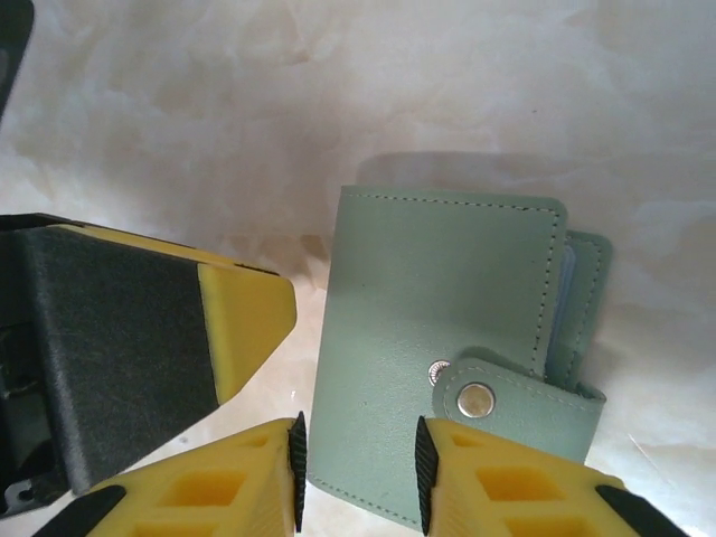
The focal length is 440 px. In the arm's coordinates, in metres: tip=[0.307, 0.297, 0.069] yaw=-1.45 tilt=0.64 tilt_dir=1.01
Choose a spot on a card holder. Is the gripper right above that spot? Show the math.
Card holder: pixel (437, 337)
Going straight down, the gripper lands at: (427, 388)
Error right in the picture ≈ 0.002 m
Error up in the picture ≈ 0.015 m
Picture right, in the arm's axes = (cos(yaw), sin(yaw)) = (cos(-1.45), sin(-1.45)) = (0.121, -0.993)
Picture up, in the arm's axes = (-sin(yaw), cos(yaw)) = (0.993, 0.121)
Move = error right · picture right + error up · picture up = 0.002 · (0.121, -0.993) + 0.015 · (0.993, 0.121) = (0.015, 0.000) m
Goal = tip + move = (0.307, 0.297) + (0.015, 0.000) = (0.322, 0.297) m
Length of the move = √(0.015² + 0.000²) = 0.015 m
Lined up (within 0.02 m)? 0.015 < 0.02, so yes
